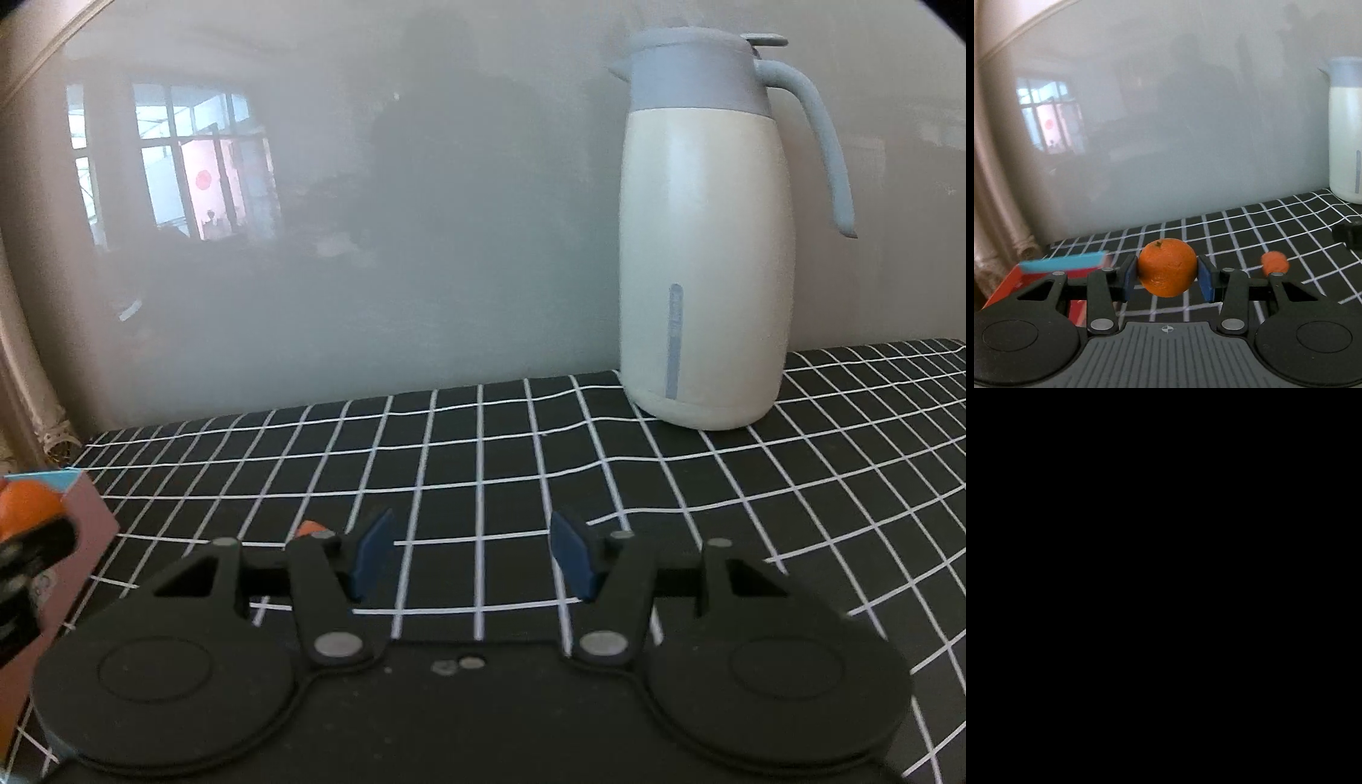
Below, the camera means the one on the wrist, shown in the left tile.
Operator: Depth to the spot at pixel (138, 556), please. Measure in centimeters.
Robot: 23.3
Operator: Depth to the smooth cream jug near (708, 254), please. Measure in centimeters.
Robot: 22.2
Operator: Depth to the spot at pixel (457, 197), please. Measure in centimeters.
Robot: 32.2
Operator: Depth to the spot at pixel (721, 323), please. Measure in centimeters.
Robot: 23.6
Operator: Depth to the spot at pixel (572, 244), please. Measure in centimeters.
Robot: 33.6
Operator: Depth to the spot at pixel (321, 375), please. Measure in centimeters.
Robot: 40.1
